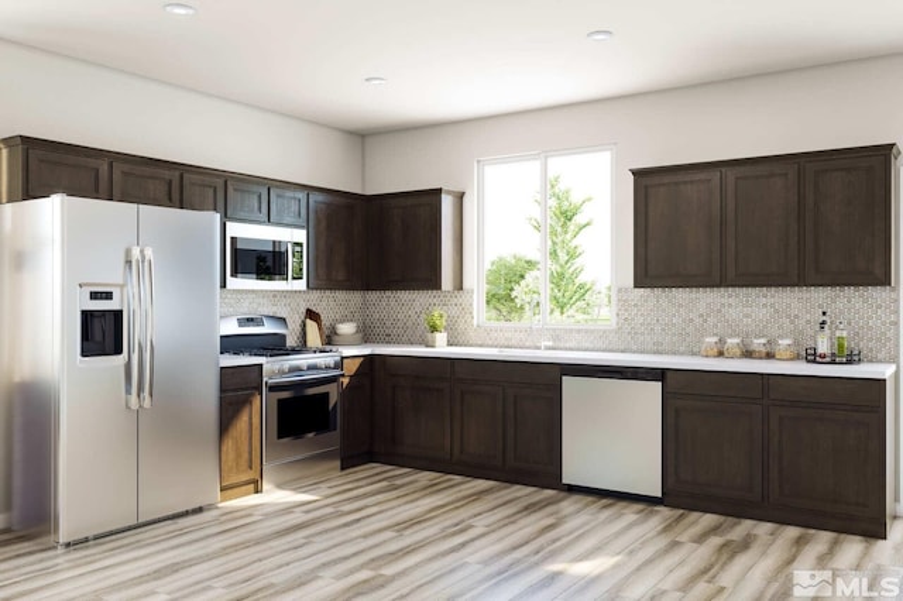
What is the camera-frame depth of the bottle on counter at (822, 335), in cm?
472.3
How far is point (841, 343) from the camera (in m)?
4.727
